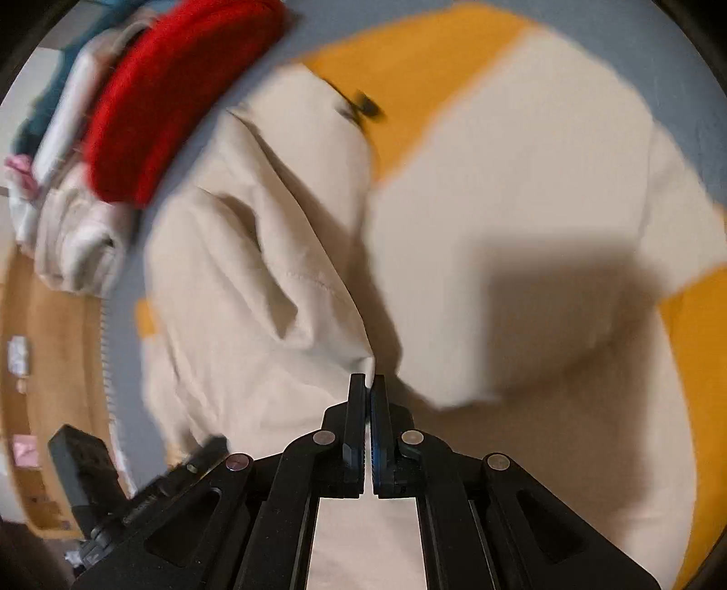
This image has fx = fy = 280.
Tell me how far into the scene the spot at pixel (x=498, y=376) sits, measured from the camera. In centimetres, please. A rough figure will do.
Approximately 10 centimetres.

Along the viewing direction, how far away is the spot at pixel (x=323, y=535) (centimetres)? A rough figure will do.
Approximately 13 centimetres.

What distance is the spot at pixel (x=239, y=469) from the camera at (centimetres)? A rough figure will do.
Approximately 6 centimetres.

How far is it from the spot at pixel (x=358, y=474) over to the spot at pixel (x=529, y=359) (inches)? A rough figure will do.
Approximately 3 inches.

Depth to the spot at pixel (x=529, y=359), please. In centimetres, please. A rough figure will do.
Approximately 10 centimetres.

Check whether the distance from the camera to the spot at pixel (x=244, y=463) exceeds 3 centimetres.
Yep.

